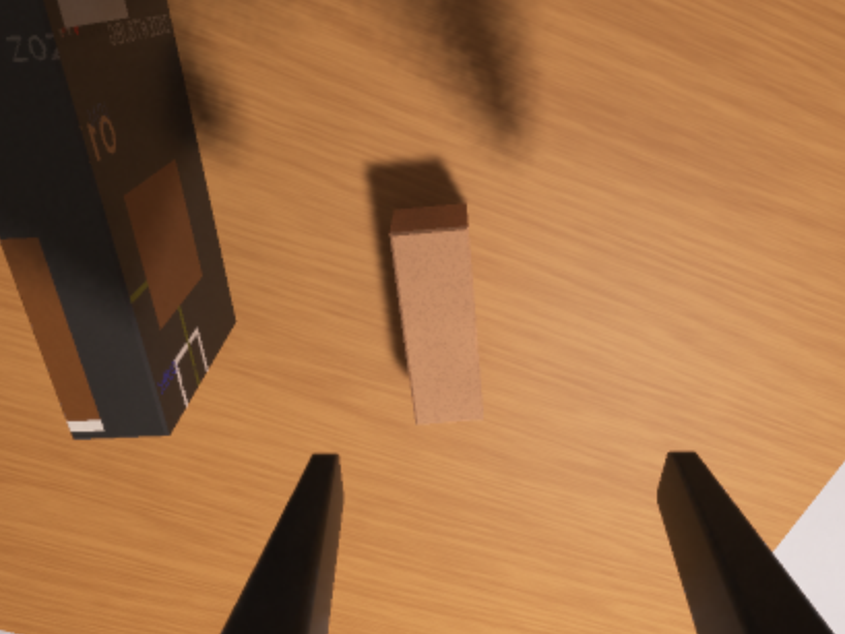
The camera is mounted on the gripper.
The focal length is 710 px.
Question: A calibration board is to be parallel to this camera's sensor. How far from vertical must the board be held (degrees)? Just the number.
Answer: 64

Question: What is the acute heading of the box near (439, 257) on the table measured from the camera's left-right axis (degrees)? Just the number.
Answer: 84

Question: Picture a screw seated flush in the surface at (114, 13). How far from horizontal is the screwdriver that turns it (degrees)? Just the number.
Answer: 0

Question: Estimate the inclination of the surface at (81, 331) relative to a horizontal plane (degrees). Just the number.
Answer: 0

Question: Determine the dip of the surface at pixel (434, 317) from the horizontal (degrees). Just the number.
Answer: 0

